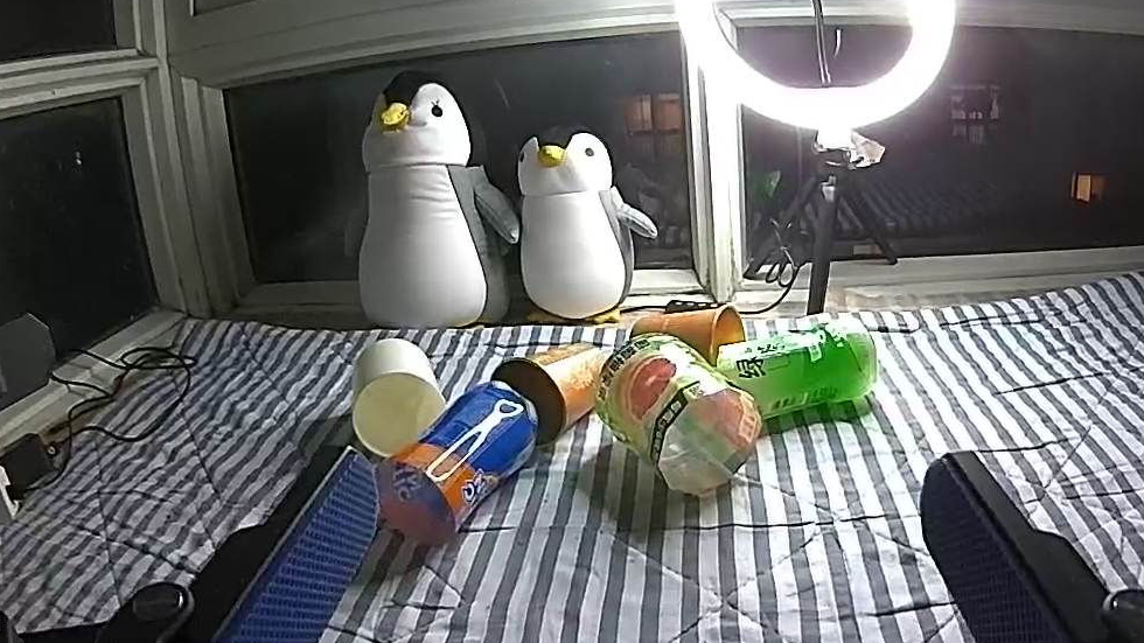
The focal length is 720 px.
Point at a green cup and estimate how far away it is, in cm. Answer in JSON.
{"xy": [808, 370], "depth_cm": 53.2}
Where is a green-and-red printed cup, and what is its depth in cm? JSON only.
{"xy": [677, 409], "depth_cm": 44.3}
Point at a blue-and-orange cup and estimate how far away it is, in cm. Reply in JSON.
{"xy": [457, 462], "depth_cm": 42.7}
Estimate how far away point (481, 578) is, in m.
0.390
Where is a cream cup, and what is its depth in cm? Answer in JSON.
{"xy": [393, 395], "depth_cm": 51.1}
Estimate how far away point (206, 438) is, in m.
0.547
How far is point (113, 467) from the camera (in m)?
0.488
